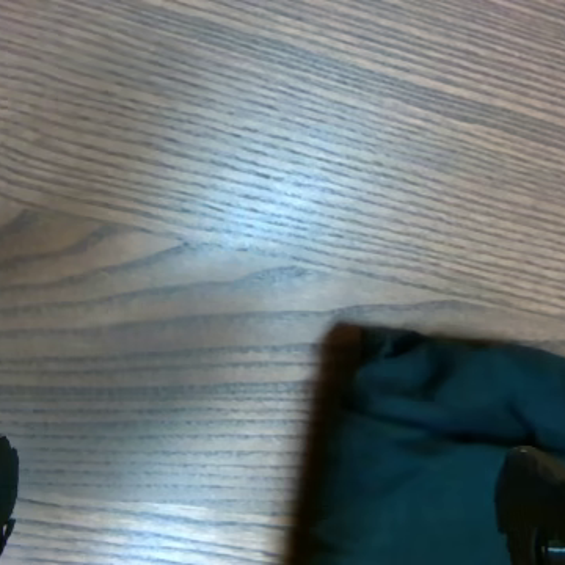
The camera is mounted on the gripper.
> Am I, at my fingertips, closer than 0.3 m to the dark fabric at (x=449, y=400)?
Yes
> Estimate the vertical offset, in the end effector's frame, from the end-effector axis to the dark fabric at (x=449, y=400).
0.084 m down
